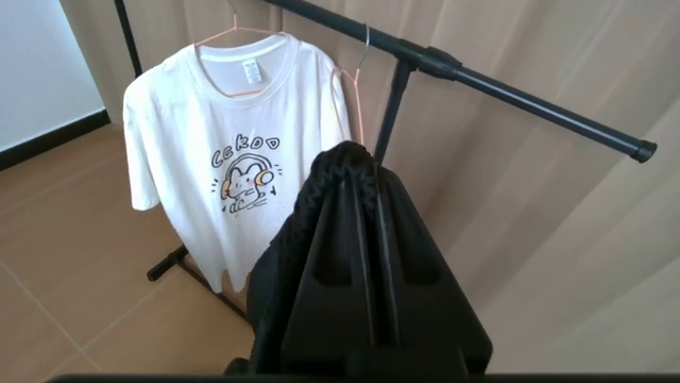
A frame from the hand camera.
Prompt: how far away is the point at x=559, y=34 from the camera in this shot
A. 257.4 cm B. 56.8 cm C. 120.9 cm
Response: B

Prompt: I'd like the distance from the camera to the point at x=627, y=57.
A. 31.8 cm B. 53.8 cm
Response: B

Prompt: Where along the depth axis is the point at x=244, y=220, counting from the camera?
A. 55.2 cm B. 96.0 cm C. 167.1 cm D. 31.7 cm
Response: B

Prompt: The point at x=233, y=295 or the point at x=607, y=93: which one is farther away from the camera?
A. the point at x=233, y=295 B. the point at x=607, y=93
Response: A

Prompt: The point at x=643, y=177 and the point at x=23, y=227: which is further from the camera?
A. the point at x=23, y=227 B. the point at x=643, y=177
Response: A

